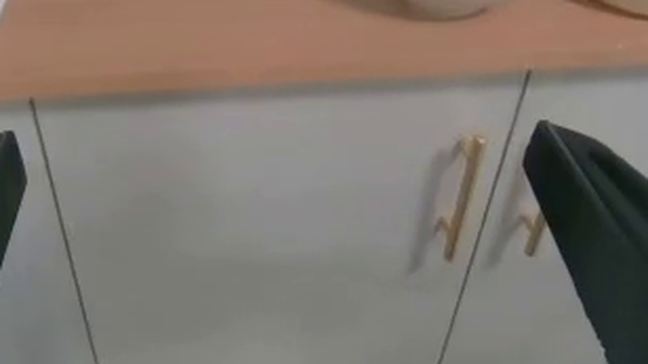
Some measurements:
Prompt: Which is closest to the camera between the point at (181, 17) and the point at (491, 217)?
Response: The point at (181, 17)

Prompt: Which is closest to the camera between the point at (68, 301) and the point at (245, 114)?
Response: The point at (245, 114)

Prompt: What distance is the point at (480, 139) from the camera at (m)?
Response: Roughly 0.591 m

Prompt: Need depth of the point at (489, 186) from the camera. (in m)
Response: Roughly 0.653 m

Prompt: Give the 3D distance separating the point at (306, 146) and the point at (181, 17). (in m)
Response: Roughly 0.146 m

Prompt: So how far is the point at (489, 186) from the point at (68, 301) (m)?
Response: Roughly 0.419 m

